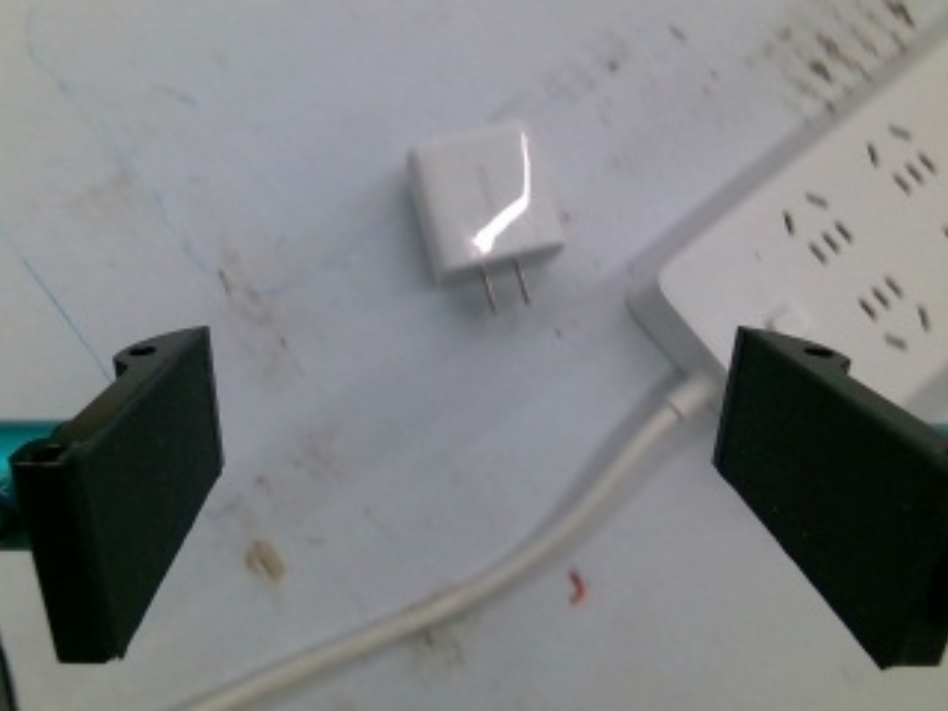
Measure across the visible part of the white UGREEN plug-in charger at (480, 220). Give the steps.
Real size ≈ 4.7 cm
Edges: (424, 234), (553, 202)
Size in pixels = √((553 − 424)² + (234 − 202)²) = 133 px
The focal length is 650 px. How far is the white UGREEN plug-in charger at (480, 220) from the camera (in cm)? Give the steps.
Depth = focal length × real size / size in pixels = 650 × 4.7 / 133 = 23.0 cm
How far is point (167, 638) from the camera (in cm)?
22.7
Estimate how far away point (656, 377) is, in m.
0.244
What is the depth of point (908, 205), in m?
0.226
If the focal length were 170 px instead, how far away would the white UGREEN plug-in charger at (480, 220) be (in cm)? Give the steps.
Depth = focal length × real size / size in pixels = 170 × 4.7 / 133 = 6.0 cm
